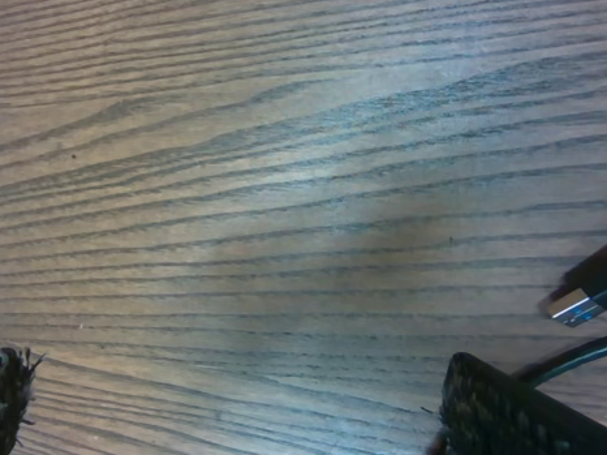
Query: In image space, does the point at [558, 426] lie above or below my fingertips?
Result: below
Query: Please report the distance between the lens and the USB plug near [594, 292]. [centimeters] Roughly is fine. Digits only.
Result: 13
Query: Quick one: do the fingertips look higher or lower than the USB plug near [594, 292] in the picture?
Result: lower
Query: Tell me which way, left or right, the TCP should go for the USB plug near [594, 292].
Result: right
